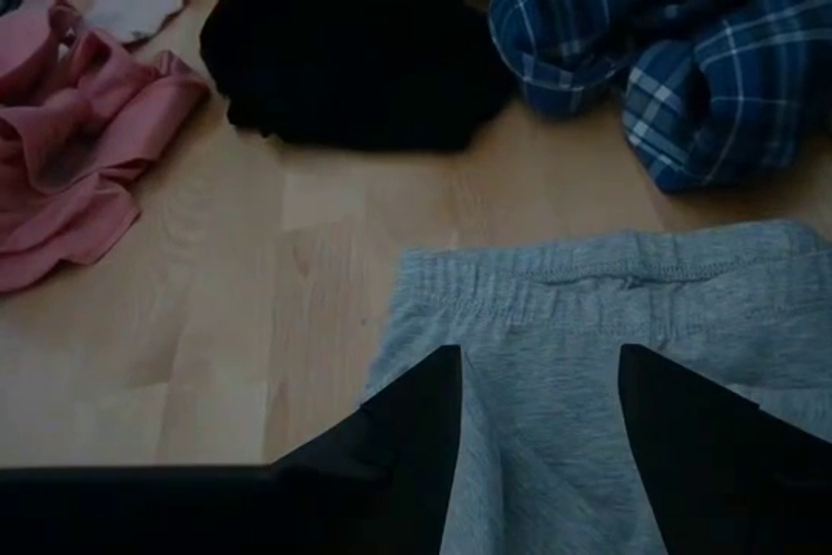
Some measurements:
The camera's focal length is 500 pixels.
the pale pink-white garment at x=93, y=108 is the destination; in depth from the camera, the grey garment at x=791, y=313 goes farther
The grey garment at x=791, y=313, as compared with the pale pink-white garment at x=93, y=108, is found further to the right in the image.
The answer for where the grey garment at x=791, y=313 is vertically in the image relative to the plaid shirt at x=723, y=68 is down.
